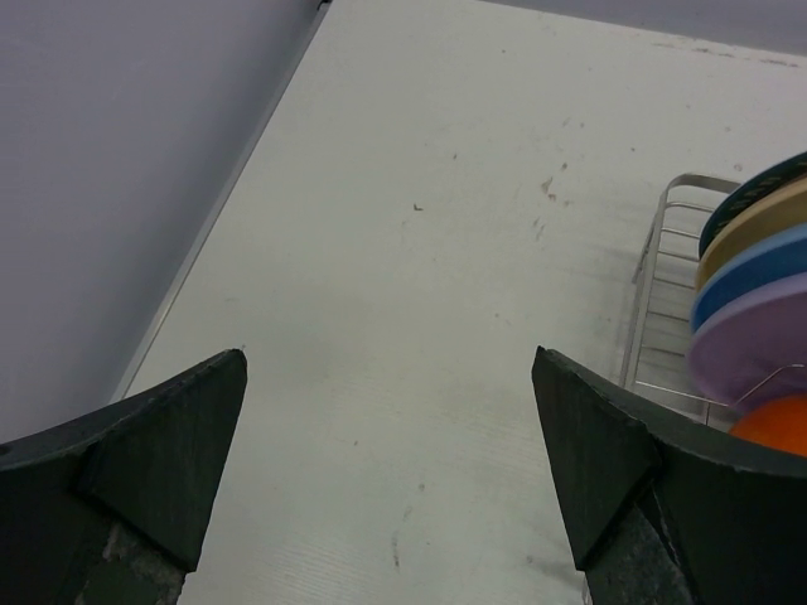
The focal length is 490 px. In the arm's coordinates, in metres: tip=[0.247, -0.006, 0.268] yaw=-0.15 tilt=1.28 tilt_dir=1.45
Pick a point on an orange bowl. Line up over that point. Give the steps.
Orange bowl: pixel (774, 425)
Going straight down, the gripper lands at: (418, 477)
Offset right in the image ≈ 0.221 m
Offset up in the image ≈ 0.019 m
Image right, in the arm's axes = (cos(yaw), sin(yaw)) = (cos(-0.15), sin(-0.15)) = (0.989, -0.149)
Image up, in the arm's axes = (-sin(yaw), cos(yaw)) = (0.149, 0.989)
Move = offset right × image right + offset up × image up = 0.221 × (0.989, -0.149) + 0.019 × (0.149, 0.989) = (0.221, -0.014) m
Target = tip + move = (0.247, -0.006) + (0.221, -0.014) = (0.468, -0.020) m
Length of the move = √(0.221² + (-0.014)²) = 0.221 m
Lined up to begin with (within 0.02 m)? 0.221 ≥ 0.02, so no
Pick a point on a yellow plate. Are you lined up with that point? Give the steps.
Yellow plate: pixel (779, 211)
Going straight down, the gripper lands at: (418, 477)
Offset right in the image ≈ 0.214 m
Offset up in the image ≈ 0.126 m
Image right, in the arm's axes = (cos(yaw), sin(yaw)) = (cos(-0.15), sin(-0.15)) = (0.989, -0.149)
Image up, in the arm's axes = (-sin(yaw), cos(yaw)) = (0.149, 0.989)
Move = offset right × image right + offset up × image up = 0.214 × (0.989, -0.149) + 0.126 × (0.149, 0.989) = (0.230, 0.093) m
Target = tip + move = (0.247, -0.006) + (0.230, 0.093) = (0.477, 0.087) m
Length of the move = √(0.230² + 0.093²) = 0.248 m
Lined up (within 0.02 m)? 0.248 ≥ 0.02, so no
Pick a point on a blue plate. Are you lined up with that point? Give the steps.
Blue plate: pixel (774, 259)
Going straight down, the gripper lands at: (418, 477)
Offset right in the image ≈ 0.203 m
Offset up in the image ≈ 0.096 m
Image right, in the arm's axes = (cos(yaw), sin(yaw)) = (cos(-0.15), sin(-0.15)) = (0.989, -0.149)
Image up, in the arm's axes = (-sin(yaw), cos(yaw)) = (0.149, 0.989)
Move = offset right × image right + offset up × image up = 0.203 × (0.989, -0.149) + 0.096 × (0.149, 0.989) = (0.215, 0.065) m
Target = tip + move = (0.247, -0.006) + (0.215, 0.065) = (0.462, 0.059) m
Length of the move = √(0.215² + 0.065²) = 0.225 m
Lined up (within 0.02 m)? 0.225 ≥ 0.02, so no
